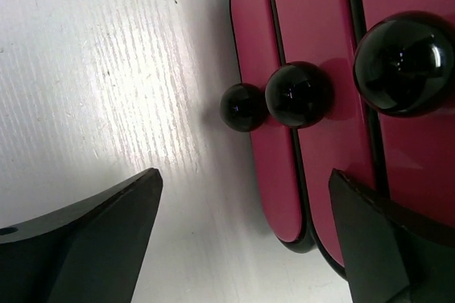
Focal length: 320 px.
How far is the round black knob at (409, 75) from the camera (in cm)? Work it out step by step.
Actual span ~ 2.7 cm
Edges: (409, 13), (409, 115)
Span in the image = 115 - 13 = 102 px
Depth = focal length * actual span / span in the image = 320 * 2.7 / 102 = 8.5 cm
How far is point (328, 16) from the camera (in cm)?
13.4
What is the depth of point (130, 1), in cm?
20.1
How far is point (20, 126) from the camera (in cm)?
17.4
